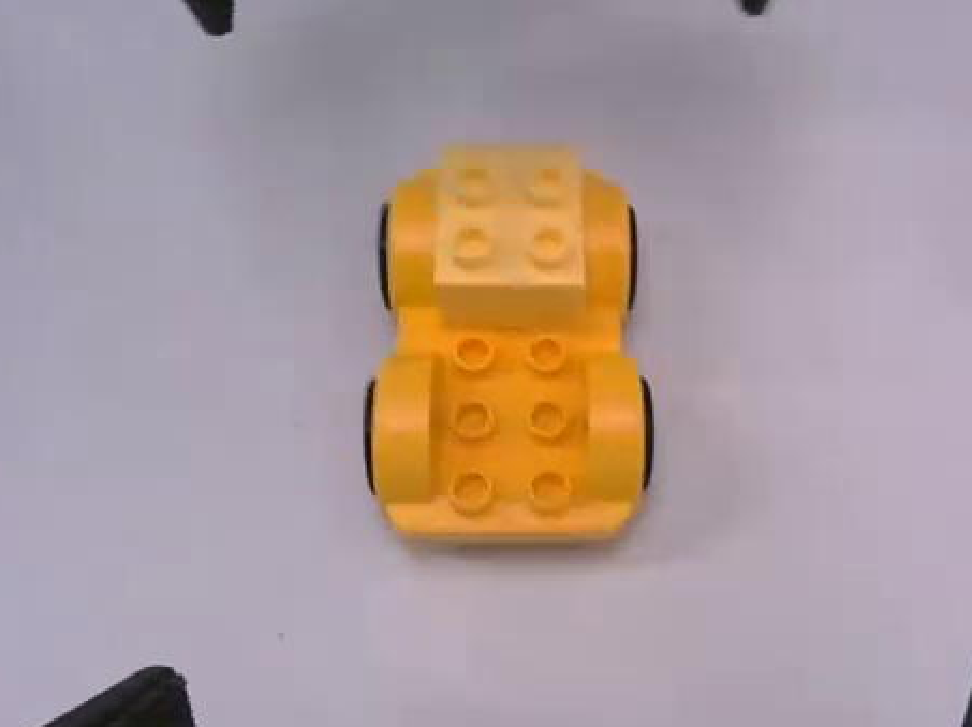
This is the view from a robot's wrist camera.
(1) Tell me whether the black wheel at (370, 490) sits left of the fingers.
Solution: Yes.
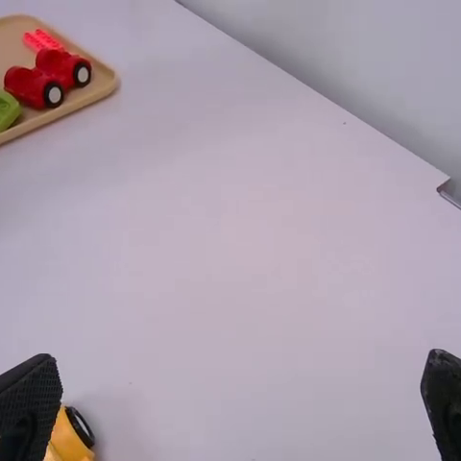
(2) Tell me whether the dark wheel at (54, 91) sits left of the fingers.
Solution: Yes.
